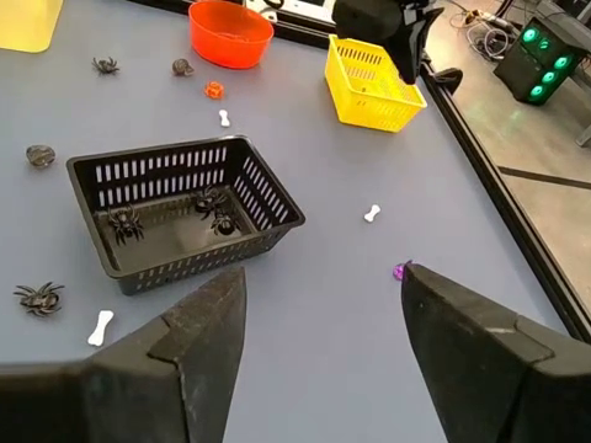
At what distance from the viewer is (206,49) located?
0.531 metres

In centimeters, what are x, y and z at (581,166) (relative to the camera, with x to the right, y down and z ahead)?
(191.3, -36.7, 271.8)

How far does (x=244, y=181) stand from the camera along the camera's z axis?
376 mm

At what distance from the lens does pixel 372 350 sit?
33.2 centimetres

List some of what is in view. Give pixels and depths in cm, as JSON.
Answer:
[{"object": "black basket", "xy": [184, 211], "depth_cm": 36.2}, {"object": "spider", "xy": [40, 295], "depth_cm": 27.1}]

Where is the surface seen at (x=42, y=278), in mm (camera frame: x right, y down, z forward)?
(-182, 41, 283)

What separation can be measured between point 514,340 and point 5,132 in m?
0.430

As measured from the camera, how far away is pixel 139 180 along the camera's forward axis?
333 mm

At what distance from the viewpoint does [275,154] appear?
45.8 cm

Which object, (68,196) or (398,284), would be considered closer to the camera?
(68,196)

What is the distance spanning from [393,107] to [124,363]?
51.6 cm

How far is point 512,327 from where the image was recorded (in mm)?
70

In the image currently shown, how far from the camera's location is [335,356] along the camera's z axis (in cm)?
31.8

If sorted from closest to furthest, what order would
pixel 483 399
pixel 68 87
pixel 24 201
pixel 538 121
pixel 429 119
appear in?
pixel 483 399, pixel 24 201, pixel 68 87, pixel 429 119, pixel 538 121

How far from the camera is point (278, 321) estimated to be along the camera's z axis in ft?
1.055

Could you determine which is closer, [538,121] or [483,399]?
[483,399]

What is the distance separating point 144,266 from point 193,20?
0.415 metres

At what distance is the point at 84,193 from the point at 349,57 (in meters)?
0.454
